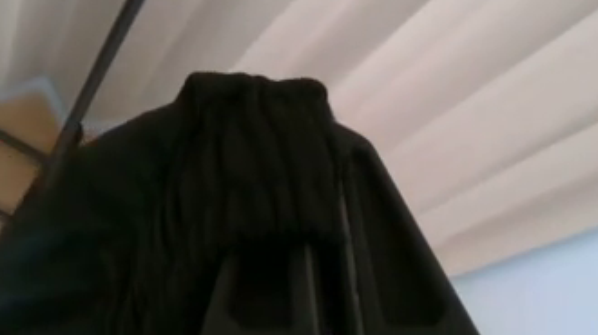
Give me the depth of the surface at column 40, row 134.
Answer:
Close to 131 centimeters.
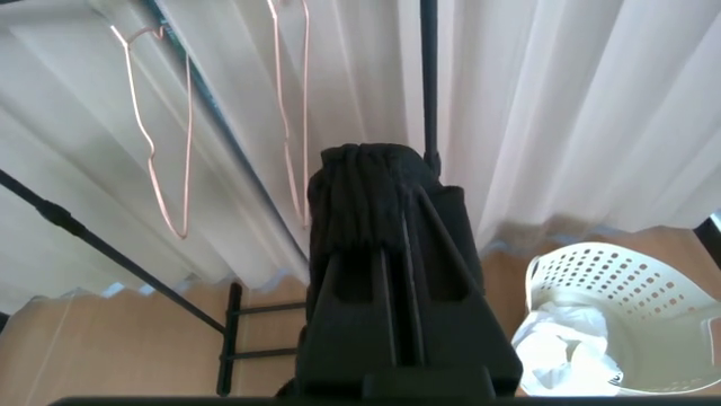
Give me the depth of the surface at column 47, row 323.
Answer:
Close to 154 centimeters.
